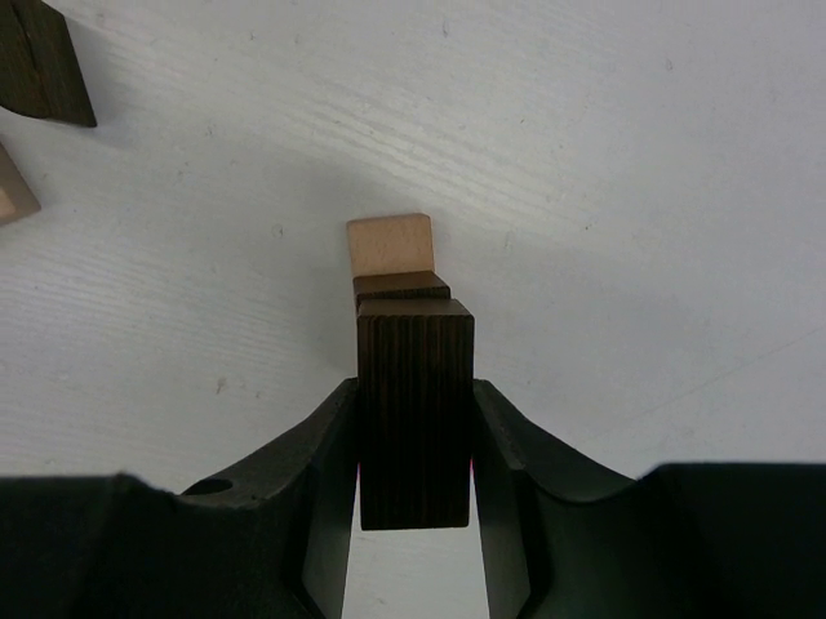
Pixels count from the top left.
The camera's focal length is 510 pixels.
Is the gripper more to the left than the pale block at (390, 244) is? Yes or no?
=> No
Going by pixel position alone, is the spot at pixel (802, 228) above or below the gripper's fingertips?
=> Above
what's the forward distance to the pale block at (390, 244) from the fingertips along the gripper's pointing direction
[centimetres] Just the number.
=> 5.3
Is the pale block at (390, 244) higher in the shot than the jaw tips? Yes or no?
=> Yes
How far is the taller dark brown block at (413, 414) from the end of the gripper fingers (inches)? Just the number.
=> 0.7
